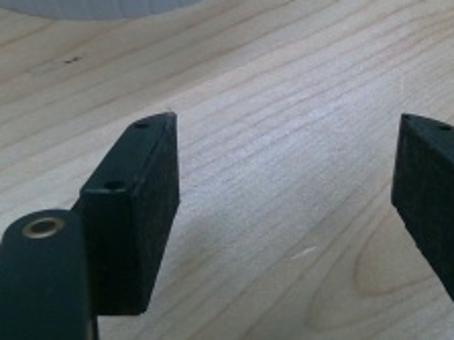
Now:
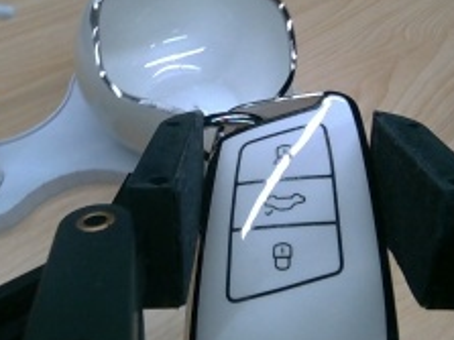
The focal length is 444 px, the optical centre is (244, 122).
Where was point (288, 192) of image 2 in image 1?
moved
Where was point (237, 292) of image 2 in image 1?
moved
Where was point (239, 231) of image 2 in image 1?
moved
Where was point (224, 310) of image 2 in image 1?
moved
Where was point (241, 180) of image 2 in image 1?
moved
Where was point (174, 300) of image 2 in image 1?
on the gripper
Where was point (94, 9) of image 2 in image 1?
out of view
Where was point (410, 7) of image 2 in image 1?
out of view
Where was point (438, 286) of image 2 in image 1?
on the gripper
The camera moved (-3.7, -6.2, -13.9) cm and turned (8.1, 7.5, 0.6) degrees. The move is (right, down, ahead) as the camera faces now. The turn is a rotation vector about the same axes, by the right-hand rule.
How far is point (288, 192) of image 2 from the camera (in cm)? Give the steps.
Same point in image 1: it moved, so can't triangulate
Depth by eye ~ 9.1 cm
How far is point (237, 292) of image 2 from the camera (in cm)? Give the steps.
Same point in image 1: it moved, so can't triangulate
Depth by eye ~ 7.8 cm
